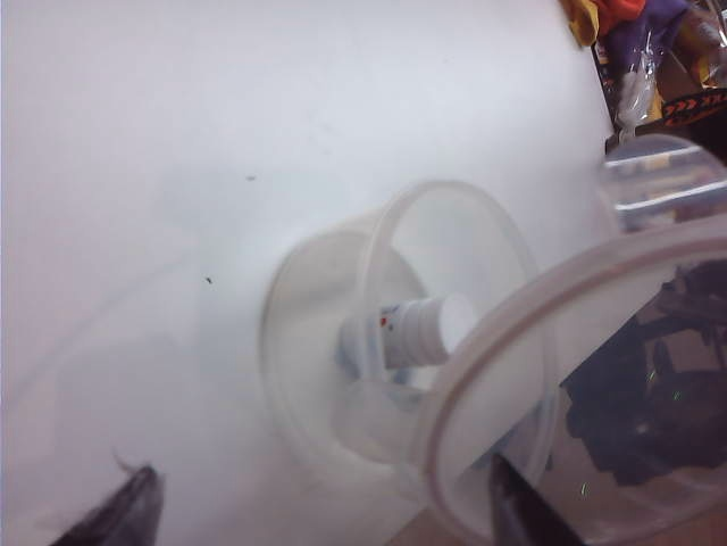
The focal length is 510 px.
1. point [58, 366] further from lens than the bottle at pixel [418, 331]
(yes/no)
No.
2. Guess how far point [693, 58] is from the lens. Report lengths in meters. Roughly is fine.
About 0.78 meters from the camera.
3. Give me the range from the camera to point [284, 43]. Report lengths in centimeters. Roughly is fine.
Estimated at 28 centimeters.
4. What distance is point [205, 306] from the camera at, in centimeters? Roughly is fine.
22 centimeters from the camera.
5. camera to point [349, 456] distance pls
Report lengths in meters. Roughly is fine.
Roughly 0.26 meters.
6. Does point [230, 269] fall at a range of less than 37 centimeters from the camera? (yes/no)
Yes.
